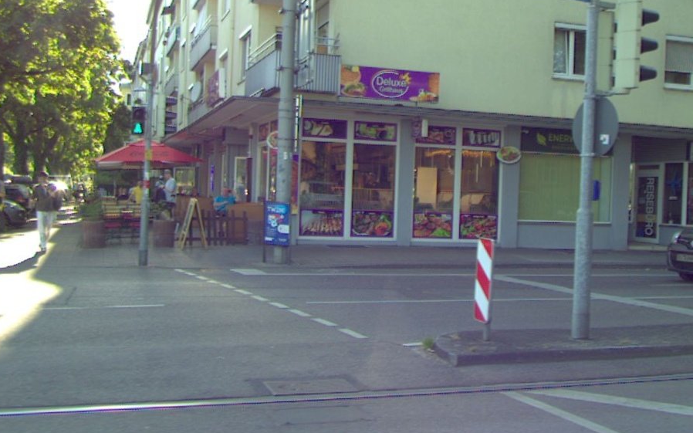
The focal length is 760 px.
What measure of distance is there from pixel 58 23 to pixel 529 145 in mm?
12478

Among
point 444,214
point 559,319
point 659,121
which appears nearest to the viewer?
point 559,319

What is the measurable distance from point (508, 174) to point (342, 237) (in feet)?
16.1

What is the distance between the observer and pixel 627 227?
80.8ft

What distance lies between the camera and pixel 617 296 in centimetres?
1180

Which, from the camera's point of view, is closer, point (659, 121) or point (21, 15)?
point (21, 15)

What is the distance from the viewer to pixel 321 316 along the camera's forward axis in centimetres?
878

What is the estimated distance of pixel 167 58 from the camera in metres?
47.3

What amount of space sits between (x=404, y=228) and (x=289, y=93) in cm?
449

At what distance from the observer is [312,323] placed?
8299mm

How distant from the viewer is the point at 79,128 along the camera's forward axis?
59.1 meters

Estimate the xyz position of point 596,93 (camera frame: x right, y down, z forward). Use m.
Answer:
(2.46, -1.18, 7.60)

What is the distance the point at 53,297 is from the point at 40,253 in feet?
20.3

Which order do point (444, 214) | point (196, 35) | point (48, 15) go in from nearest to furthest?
point (48, 15), point (444, 214), point (196, 35)

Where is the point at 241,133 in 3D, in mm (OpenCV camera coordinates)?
(-3400, -2571, 24273)

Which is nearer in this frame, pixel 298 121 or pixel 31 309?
pixel 31 309

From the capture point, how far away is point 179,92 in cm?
3779

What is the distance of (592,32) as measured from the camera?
7803mm

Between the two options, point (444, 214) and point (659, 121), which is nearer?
point (444, 214)

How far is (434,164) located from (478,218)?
4.14 m

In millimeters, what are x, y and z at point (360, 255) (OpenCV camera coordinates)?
(291, 815, 16529)

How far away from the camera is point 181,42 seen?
3769 centimetres

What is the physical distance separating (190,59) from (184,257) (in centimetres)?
1900
